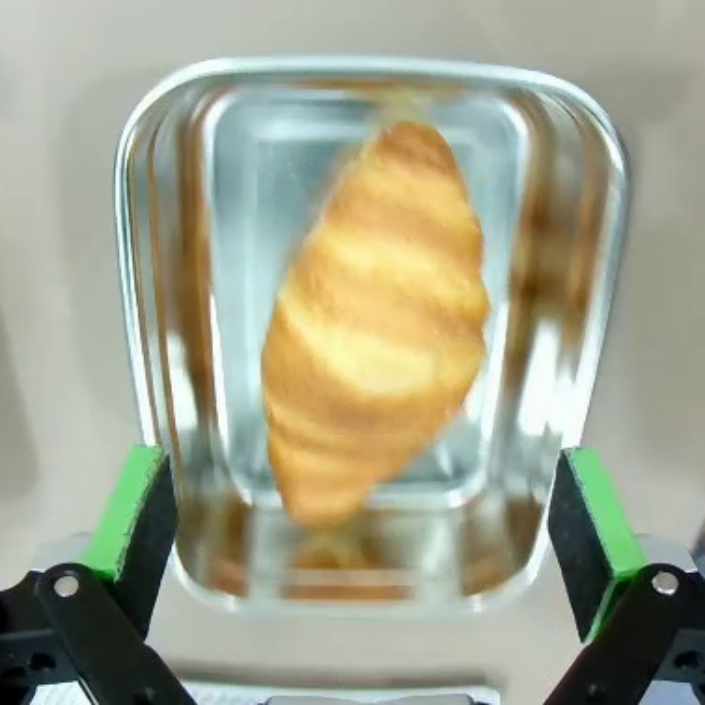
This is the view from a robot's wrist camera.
Quick check: the croissant @ (x=375, y=323) wider than 10 cm?
1: No 2: Yes
1
Work out how far the open steel container @ (x=166, y=372) is from the croissant @ (x=375, y=323).
1: 6.4 cm 2: 9.2 cm
1
Looking at this photo, what's the depth of the open steel container @ (x=166, y=372)?
1: 39.8 cm 2: 19.2 cm
2
Tell me the distance between the camera and the croissant @ (x=375, y=323).
1: 2.1 cm 2: 8.9 cm 3: 18.2 cm 4: 4.3 cm
3
